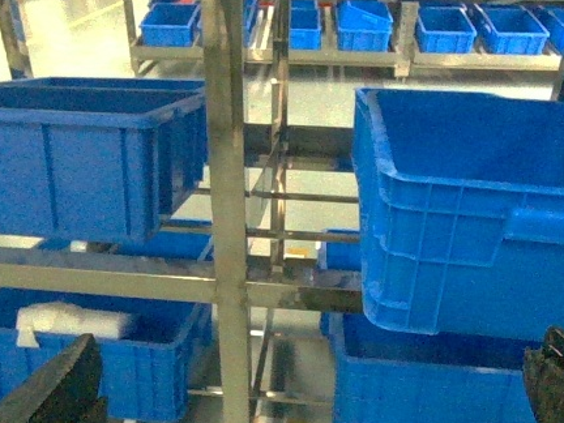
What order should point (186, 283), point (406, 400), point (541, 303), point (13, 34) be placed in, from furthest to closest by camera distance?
point (13, 34) > point (406, 400) > point (186, 283) > point (541, 303)

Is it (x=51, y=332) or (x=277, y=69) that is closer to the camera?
(x=51, y=332)

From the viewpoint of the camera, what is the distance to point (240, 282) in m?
0.634

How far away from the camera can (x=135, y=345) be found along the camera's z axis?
887 millimetres

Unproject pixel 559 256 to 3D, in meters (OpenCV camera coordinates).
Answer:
(0.244, 0.040, 0.466)

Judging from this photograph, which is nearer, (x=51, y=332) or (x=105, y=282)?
(x=105, y=282)

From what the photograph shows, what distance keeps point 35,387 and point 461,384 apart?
34.43 inches

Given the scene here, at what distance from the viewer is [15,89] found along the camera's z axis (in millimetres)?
961

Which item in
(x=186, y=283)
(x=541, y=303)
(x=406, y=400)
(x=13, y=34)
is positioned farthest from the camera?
(x=13, y=34)

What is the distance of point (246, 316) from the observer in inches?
26.25

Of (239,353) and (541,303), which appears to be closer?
(541,303)

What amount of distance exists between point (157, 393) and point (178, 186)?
378 mm

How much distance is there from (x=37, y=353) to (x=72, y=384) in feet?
3.054

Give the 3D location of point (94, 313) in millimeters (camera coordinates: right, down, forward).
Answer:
(-333, 183, 931)

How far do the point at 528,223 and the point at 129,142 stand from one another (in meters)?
0.449

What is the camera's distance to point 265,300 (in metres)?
0.647

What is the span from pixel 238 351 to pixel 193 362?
35.6cm

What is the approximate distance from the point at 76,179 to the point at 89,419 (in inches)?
24.49

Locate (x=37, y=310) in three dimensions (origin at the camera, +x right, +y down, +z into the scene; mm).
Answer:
(-427, 173, 909)

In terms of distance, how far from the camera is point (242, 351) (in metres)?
0.693

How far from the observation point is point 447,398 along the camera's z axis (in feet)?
2.831

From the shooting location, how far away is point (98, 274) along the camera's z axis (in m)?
0.646

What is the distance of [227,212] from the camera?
0.586 m
